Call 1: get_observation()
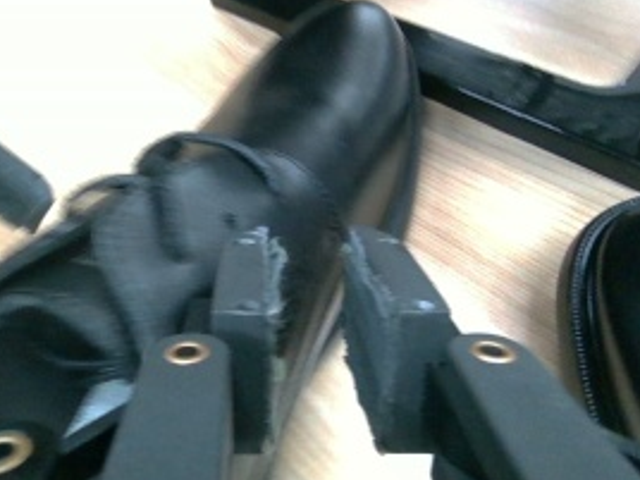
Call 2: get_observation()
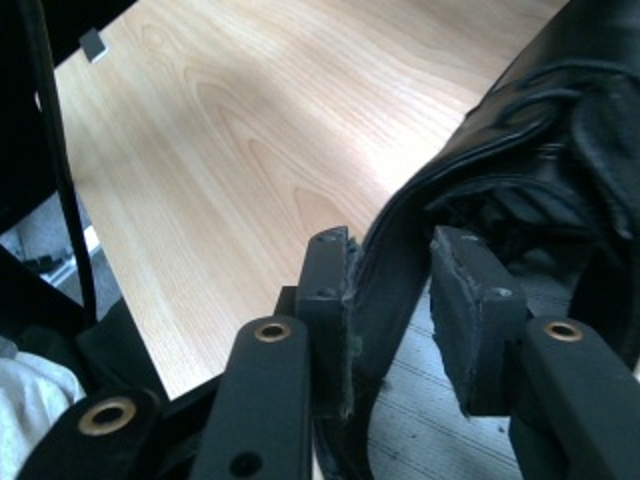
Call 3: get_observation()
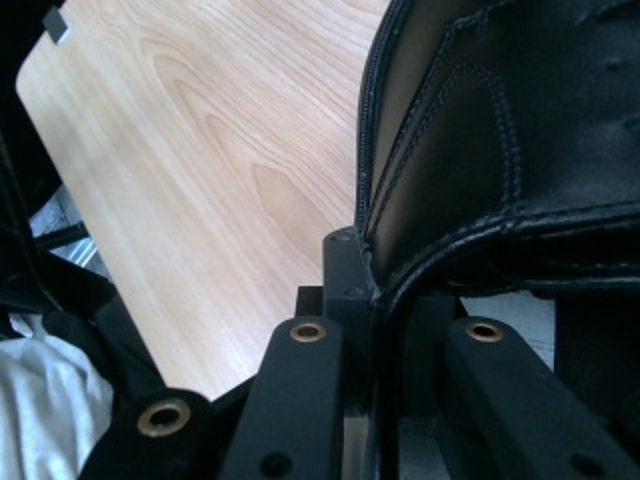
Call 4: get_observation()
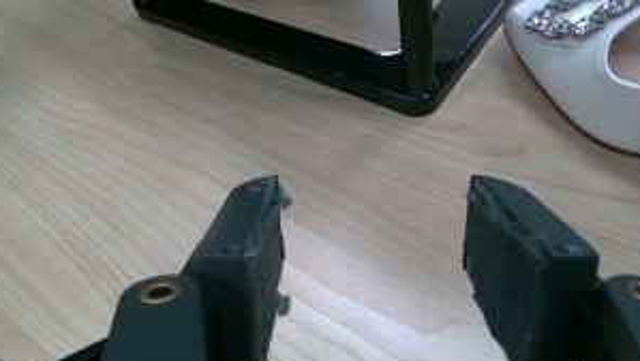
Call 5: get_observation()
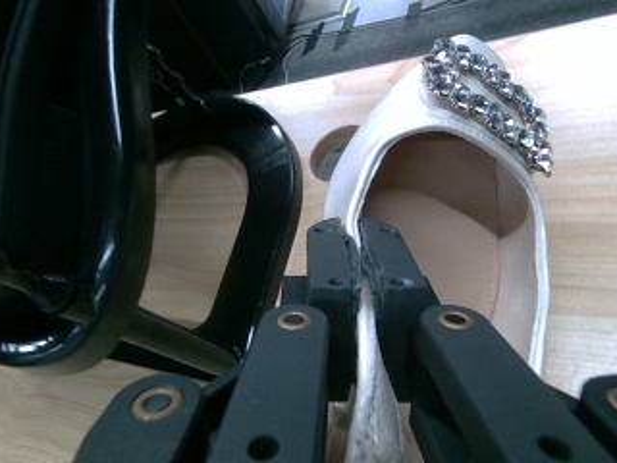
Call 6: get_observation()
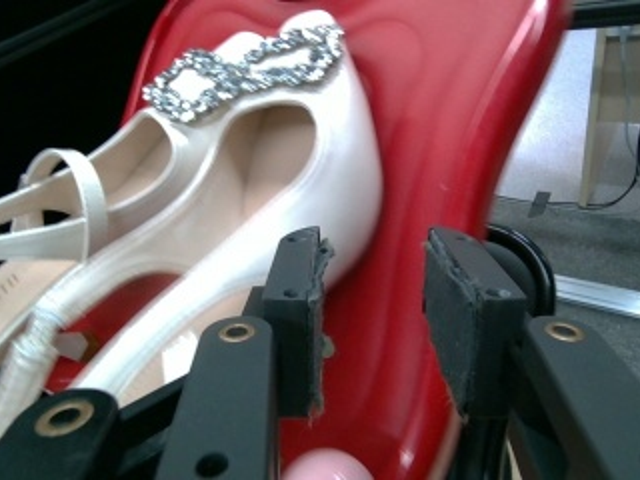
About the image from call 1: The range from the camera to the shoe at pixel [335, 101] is 17.3 cm.
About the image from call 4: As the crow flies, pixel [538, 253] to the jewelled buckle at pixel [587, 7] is 20.9 cm.
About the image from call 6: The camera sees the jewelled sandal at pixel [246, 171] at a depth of 21.9 cm.
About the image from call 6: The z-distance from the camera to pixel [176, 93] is 22.1 cm.
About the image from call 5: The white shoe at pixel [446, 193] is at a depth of 16.8 cm.
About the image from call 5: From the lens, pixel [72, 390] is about 30.6 cm away.
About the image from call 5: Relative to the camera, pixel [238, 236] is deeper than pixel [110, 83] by 11.5 cm.
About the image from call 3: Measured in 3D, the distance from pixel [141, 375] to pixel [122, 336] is 4.1 cm.
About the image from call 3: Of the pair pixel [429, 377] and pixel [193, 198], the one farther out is pixel [193, 198].
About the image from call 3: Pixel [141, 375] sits 31.6 cm from the camera.
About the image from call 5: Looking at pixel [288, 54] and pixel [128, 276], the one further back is pixel [288, 54].
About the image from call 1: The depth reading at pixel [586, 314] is 15.9 cm.
